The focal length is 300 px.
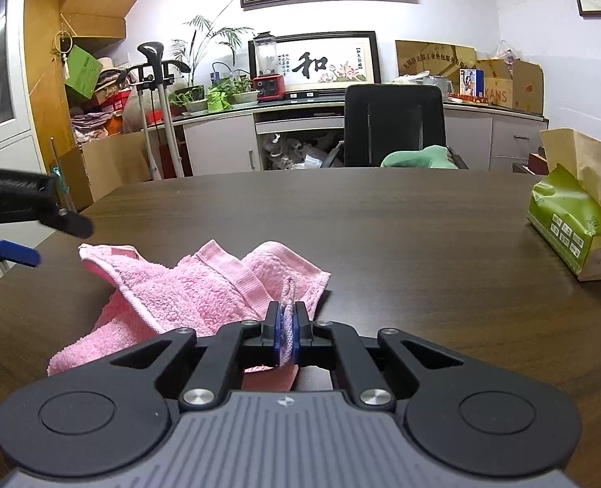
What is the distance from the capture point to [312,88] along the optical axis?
174.9 centimetres

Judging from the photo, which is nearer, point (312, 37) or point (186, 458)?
point (186, 458)

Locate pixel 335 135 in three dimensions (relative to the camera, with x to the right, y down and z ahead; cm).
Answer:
(19.9, -60.0, 157.6)

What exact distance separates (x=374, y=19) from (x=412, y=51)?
0.325 meters

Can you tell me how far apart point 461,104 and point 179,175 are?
1455 millimetres

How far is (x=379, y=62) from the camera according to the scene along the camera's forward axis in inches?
64.46

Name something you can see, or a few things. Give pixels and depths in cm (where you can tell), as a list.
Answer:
- desk [398, 234]: 31.0 cm
- green tissue pack [575, 226]

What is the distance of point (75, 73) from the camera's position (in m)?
1.277

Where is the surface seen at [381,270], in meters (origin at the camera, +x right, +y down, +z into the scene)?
(0.073, 0.024, 0.260)

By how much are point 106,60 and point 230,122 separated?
129.4 centimetres

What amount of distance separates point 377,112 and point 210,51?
1.257 m

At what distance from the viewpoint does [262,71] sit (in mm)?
1619

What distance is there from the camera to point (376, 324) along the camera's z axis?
20.6cm

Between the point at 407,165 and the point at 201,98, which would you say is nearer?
the point at 407,165

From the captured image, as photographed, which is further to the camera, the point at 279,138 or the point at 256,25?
the point at 256,25

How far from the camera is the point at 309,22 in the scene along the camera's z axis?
1570 mm

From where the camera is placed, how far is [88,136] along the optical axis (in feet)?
4.955

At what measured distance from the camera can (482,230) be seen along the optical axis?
303 mm
